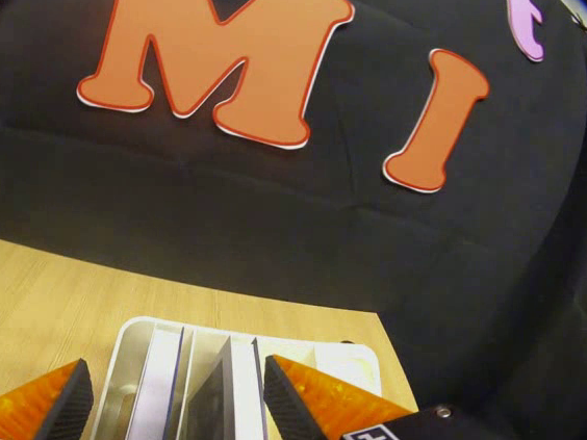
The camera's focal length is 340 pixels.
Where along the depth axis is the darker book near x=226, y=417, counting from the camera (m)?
approx. 0.233 m
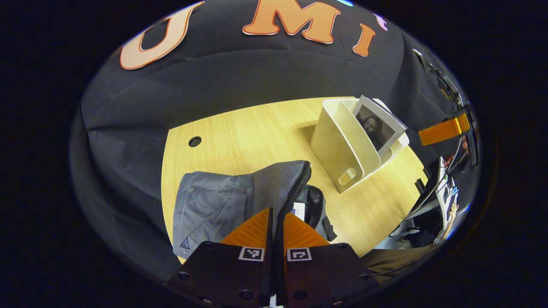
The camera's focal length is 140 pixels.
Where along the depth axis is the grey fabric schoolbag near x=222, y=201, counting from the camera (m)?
approx. 0.319 m
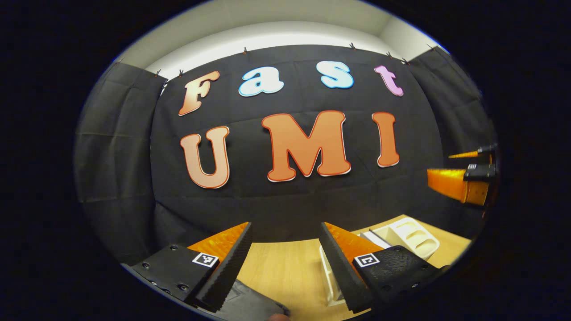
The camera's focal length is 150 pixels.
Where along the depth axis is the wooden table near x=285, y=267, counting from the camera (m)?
approx. 0.443 m
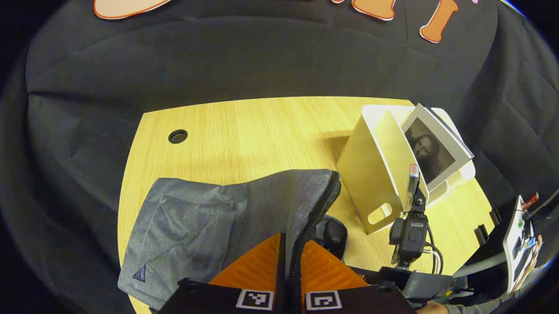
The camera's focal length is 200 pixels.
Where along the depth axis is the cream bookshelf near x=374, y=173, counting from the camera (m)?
approx. 0.347 m
